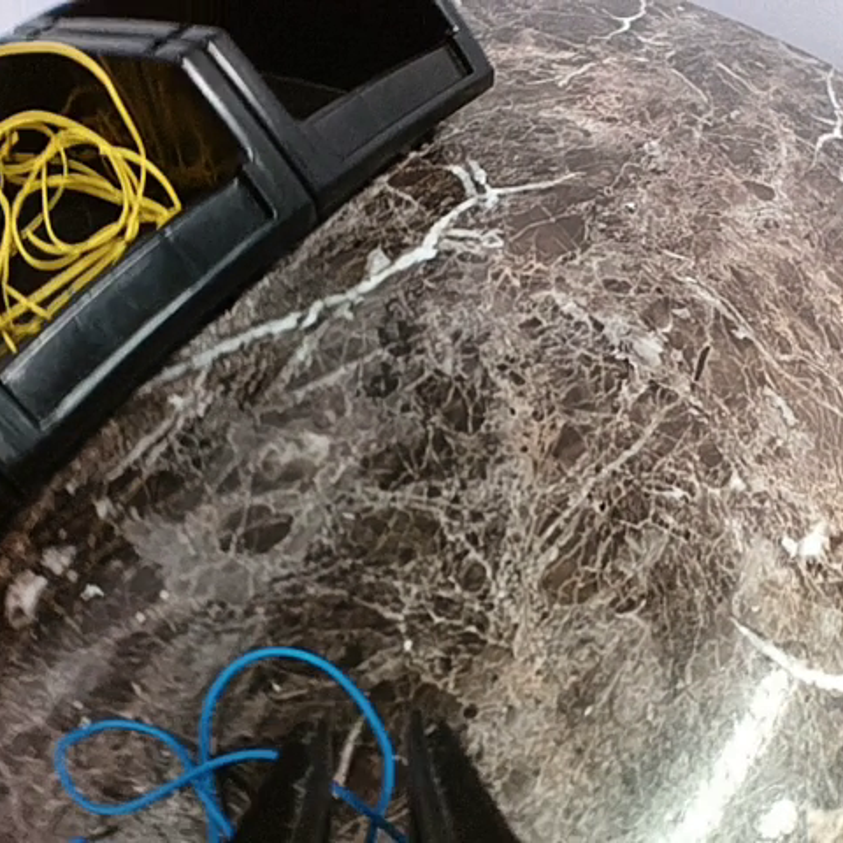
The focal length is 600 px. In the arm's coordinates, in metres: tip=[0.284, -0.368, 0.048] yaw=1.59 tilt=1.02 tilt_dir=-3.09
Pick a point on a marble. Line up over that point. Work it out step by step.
Marble: pixel (559, 443)
Going straight down, the gripper lands at: (377, 753)
Error right in the image ≈ 0.054 m
Error up in the image ≈ 0.079 m
Image right, in the arm's axes = (cos(yaw), sin(yaw)) = (cos(1.59), sin(1.59)) = (-0.019, 1.000)
Image up, in the arm's axes = (-sin(yaw), cos(yaw)) = (-1.000, -0.019)
Move = error right × image right + error up × image up = 0.054 × (-0.019, 1.000) + 0.079 × (-1.000, -0.019) = (-0.080, 0.052) m
Target = tip + move = (0.284, -0.368) + (-0.080, 0.052) = (0.204, -0.316) m
Distance to move = √((-0.080)² + 0.052²) = 0.095 m
Lined up before the move (within 0.02 m)? 0.095 ≥ 0.02, so no
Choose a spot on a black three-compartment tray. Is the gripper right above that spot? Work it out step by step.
Black three-compartment tray: pixel (255, 106)
Going straight down, the gripper lands at: (377, 753)
Error right in the image ≈ -0.029 m
Error up in the image ≈ 0.163 m
Image right, in the arm's axes = (cos(yaw), sin(yaw)) = (cos(1.59), sin(1.59)) = (-0.019, 1.000)
Image up, in the arm's axes = (-sin(yaw), cos(yaw)) = (-1.000, -0.019)
Move = error right × image right + error up × image up = -0.029 × (-0.019, 1.000) + 0.163 × (-1.000, -0.019) = (-0.162, -0.032) m
Target = tip + move = (0.284, -0.368) + (-0.162, -0.032) = (0.122, -0.400) m
Distance to move = √((-0.162)² + (-0.032)²) = 0.165 m
Lined up (within 0.02 m)? 0.165 ≥ 0.02, so no
